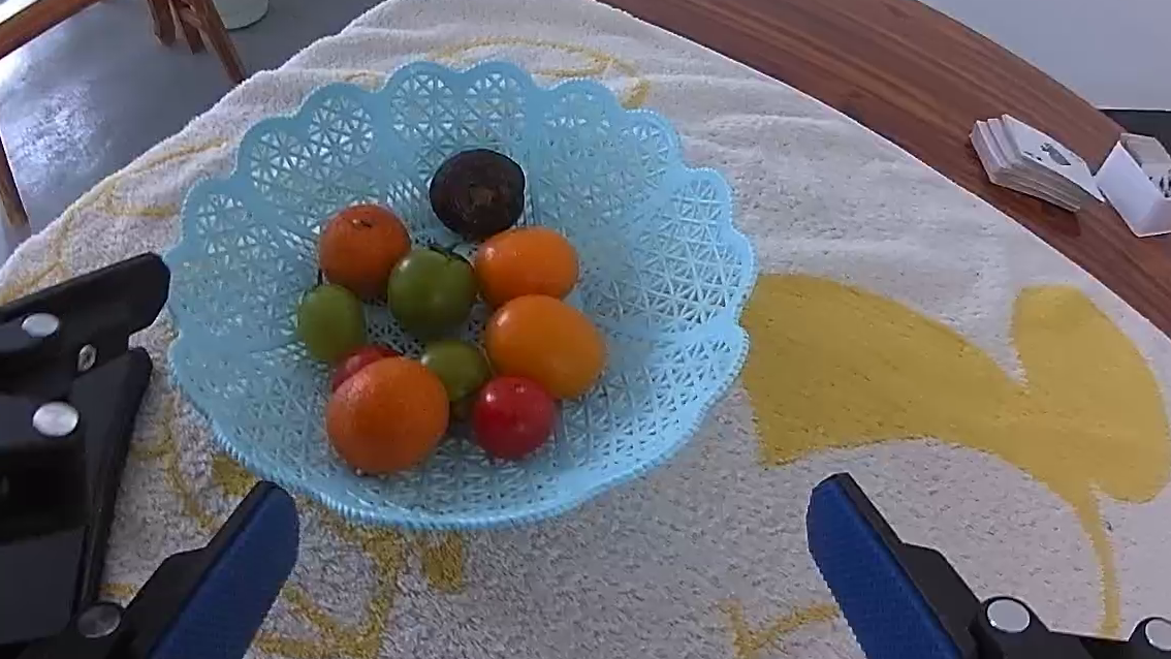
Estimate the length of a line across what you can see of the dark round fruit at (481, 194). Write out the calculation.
Physical span ≈ 4.2 cm
Edges: (429, 194), (525, 194)
Span in pixels = 525 - 429 = 96 px
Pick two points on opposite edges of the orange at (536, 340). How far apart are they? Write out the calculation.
Physical span ≈ 4.3 cm
Edges: (489, 321), (602, 366)
Span in pixels = √((602 - 489)² + (366 - 321)²) = 122 px
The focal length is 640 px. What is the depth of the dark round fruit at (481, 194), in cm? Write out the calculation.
Distance from the camera = focal length · physical span / span in pixels = 640 · 4.2 / 96 = 28.0 cm
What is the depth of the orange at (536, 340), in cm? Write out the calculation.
Distance from the camera = focal length · physical span / span in pixels = 640 · 4.3 / 122 = 22.6 cm
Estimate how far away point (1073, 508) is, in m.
0.219
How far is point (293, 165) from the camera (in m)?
0.260
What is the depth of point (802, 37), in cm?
46.5
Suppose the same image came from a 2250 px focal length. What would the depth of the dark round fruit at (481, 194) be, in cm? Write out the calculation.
Distance from the camera = focal length · physical span / span in pixels = 2250 · 4.2 / 96 = 98.4 cm
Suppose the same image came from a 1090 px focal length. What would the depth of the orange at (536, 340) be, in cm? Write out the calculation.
Distance from the camera = focal length · physical span / span in pixels = 1090 · 4.3 / 122 = 38.4 cm
